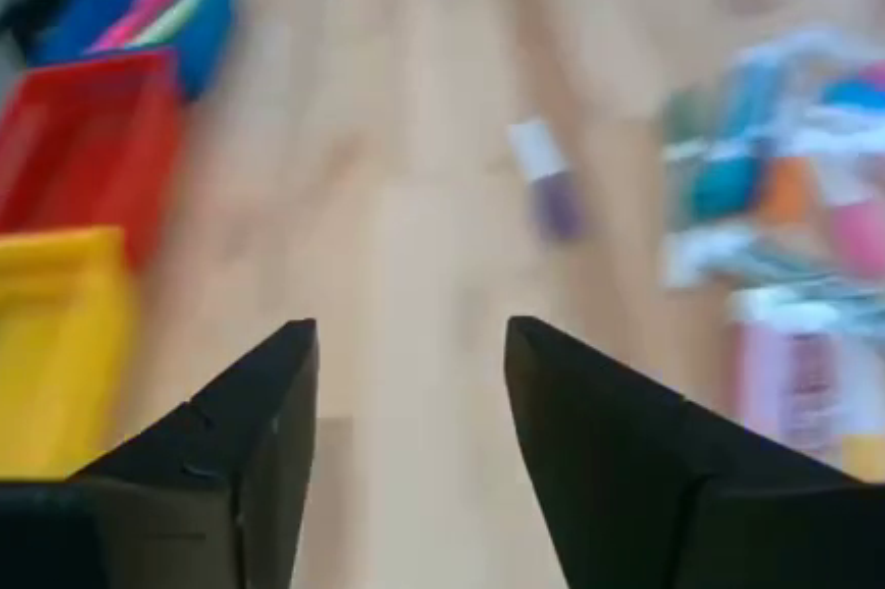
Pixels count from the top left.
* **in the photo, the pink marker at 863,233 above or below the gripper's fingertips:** Above.
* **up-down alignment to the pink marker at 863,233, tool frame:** Down by 4.5 cm.
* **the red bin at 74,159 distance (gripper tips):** 42.0 cm.
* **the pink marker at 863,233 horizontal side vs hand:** Right.
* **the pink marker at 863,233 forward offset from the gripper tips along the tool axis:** 18.6 cm.
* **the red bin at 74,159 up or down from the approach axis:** Down.
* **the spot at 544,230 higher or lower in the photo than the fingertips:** Higher.
